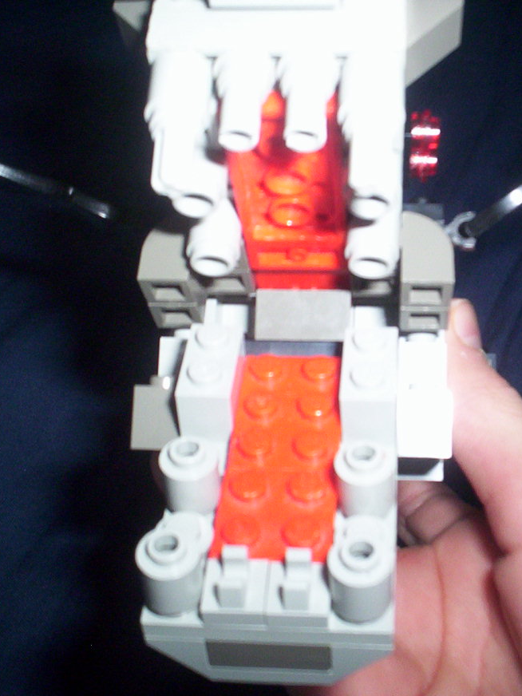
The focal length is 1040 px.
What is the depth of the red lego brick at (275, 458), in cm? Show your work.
Edges: (297, 356), (269, 559)
Actual size ≈ 3.0 cm
Size in the image = sqrt((297 - 269)^2 + (559 - 356)^2) = 205 px
Distance from the camera = focal length * actual size / size in the image = 1040 * 3.0 / 205 = 15.2 cm
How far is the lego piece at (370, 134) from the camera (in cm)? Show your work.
Edges: (370, 49), (370, 222)
Actual size ≈ 2.1 cm
Size in the image = 222 - 49 = 173 px
Distance from the camera = focal length * actual size / size in the image = 1040 * 2.1 / 173 = 12.6 cm
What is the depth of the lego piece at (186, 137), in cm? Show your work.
Edges: (177, 52), (193, 219)
Actual size ≈ 2.1 cm
Size in the image = sqrt((193 - 177)^2 + (219 - 52)^2) = 168 px
Distance from the camera = focal length * actual size / size in the image = 1040 * 2.1 / 168 = 13.0 cm
